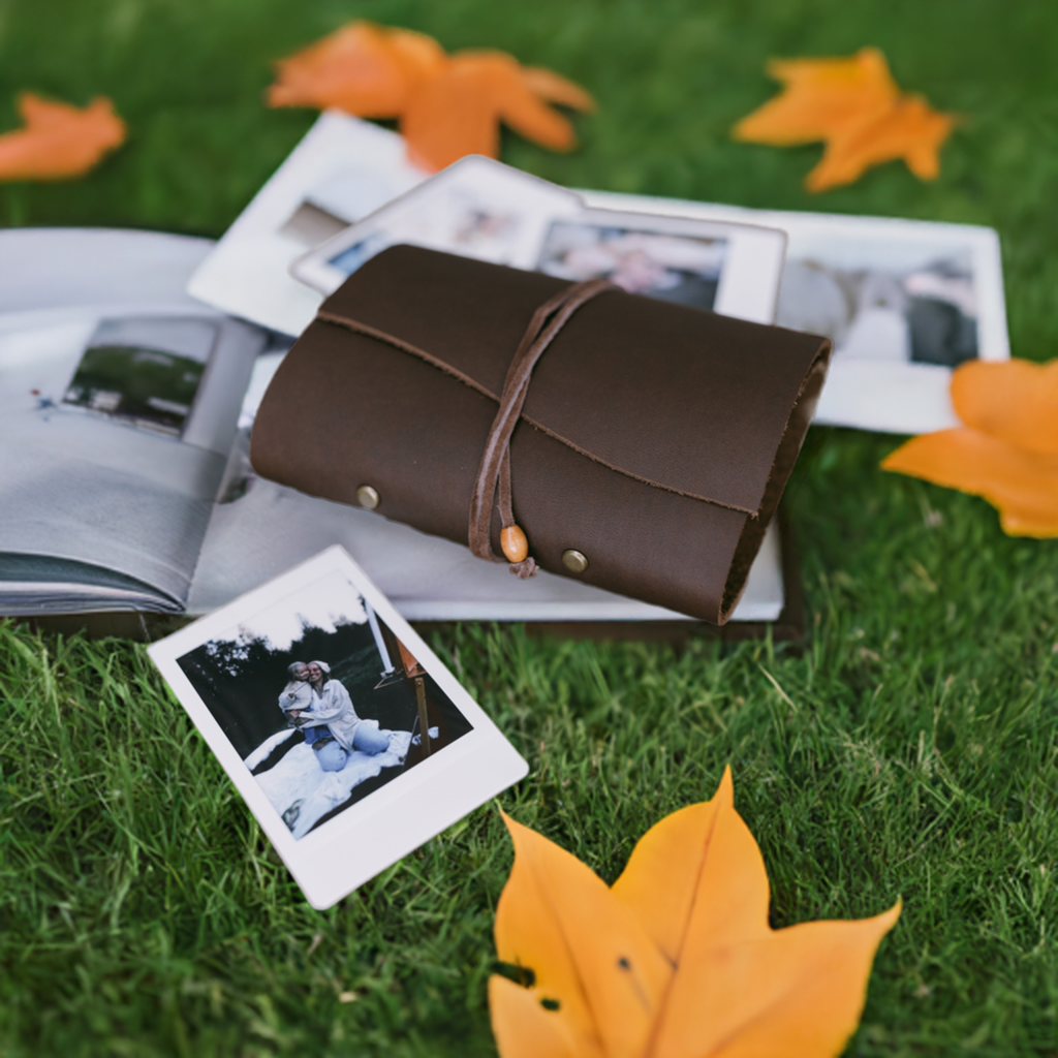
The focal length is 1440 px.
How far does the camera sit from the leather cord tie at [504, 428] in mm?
384
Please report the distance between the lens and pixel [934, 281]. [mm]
490
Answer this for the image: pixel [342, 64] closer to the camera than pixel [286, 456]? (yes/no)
No.
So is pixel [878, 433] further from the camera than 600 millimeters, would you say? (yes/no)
No.
